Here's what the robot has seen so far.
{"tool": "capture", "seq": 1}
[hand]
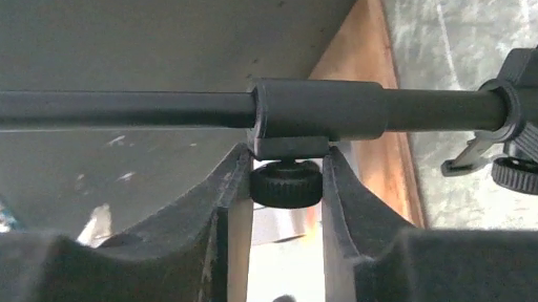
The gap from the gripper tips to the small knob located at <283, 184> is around 2.1 cm.
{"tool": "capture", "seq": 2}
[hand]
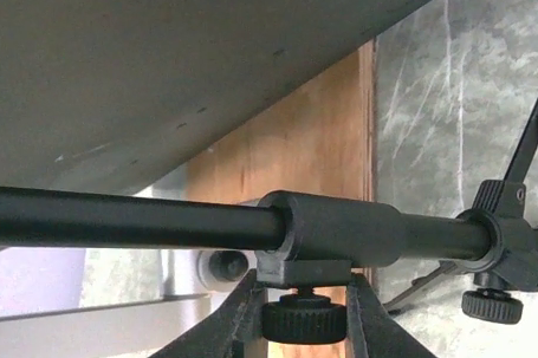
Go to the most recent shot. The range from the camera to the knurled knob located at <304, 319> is 11.9 cm.
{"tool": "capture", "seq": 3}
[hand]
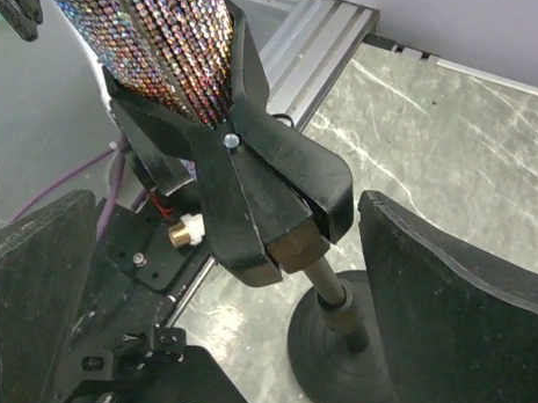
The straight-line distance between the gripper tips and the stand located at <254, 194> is 2.4 cm.
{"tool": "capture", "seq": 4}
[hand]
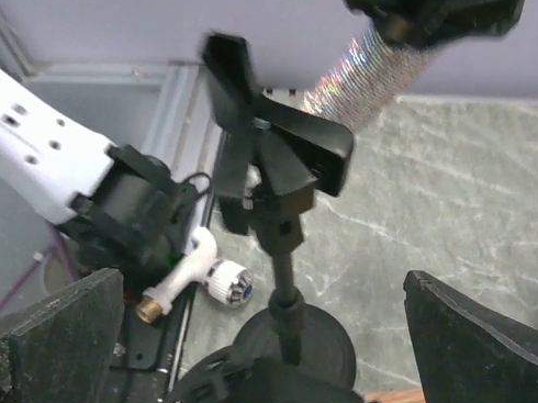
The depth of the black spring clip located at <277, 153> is 15.8 cm.
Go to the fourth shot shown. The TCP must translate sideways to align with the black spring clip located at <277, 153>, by 0.5 cm right.
